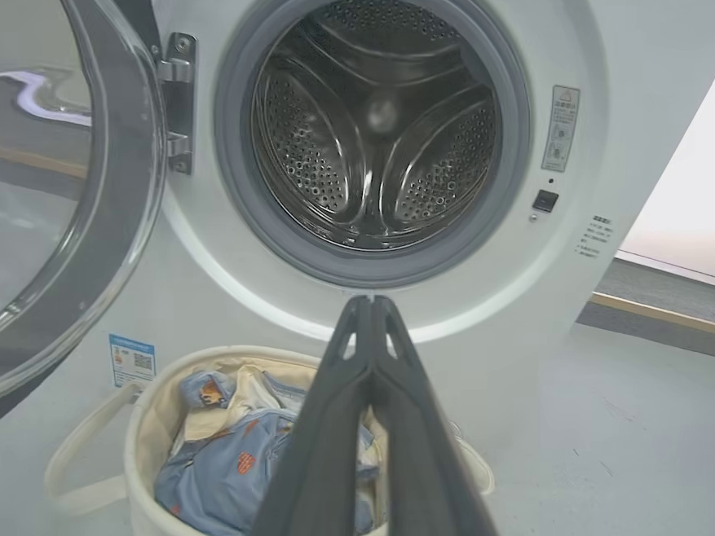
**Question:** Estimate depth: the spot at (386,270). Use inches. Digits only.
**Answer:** 19.6

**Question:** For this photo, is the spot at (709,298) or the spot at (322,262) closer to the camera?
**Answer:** spot at (322,262)

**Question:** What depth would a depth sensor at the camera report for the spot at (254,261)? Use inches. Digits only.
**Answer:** 20.2

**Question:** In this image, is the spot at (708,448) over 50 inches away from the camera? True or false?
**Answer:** False.

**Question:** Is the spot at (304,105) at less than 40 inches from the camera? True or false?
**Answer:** True.

